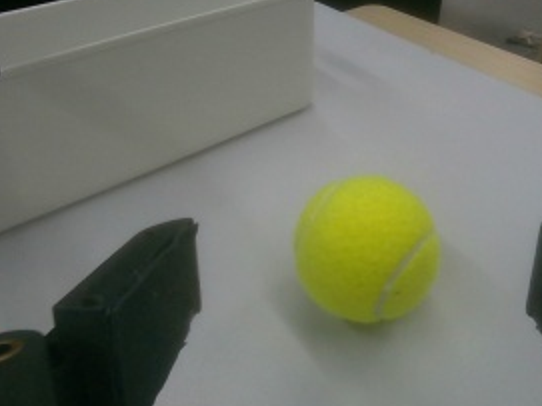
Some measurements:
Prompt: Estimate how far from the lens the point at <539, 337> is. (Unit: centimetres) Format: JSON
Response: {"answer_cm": 18.9}

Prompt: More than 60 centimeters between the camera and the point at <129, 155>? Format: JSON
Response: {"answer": false}

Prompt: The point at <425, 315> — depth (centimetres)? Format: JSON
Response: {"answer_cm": 20.6}

